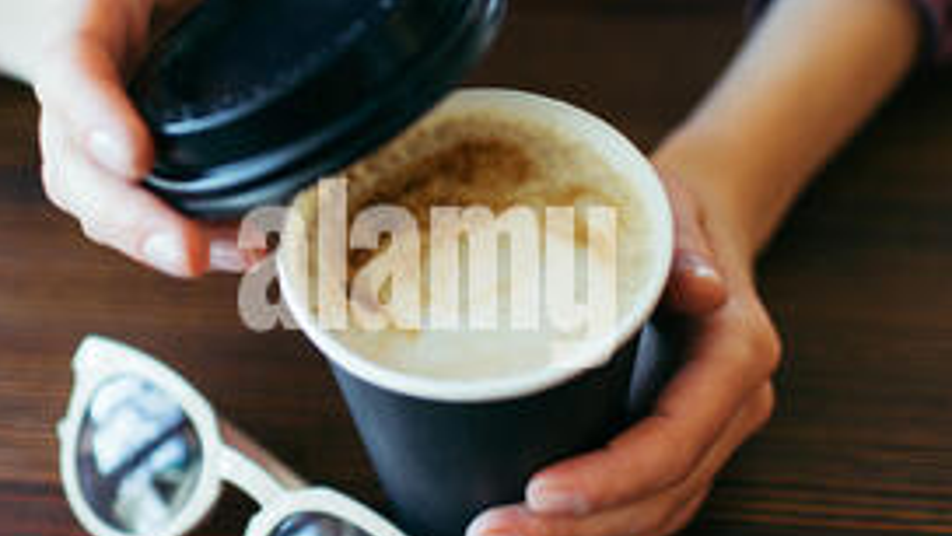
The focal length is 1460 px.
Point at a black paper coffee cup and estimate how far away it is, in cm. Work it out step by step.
Position in the image: (495, 411)
Opposite edges: (400, 520), (638, 152)
Size in the image = √((638 - 400)² + (520 - 152)²) = 438 px
Actual size ≈ 10.1 cm
Distance from the camera = focal length × actual size / size in the image = 1460 × 10.1 / 438 = 33.7 cm
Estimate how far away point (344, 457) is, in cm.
41.1
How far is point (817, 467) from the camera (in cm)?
40.0
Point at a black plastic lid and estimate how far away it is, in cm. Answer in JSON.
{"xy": [313, 61], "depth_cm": 29.5}
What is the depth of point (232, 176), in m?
0.30
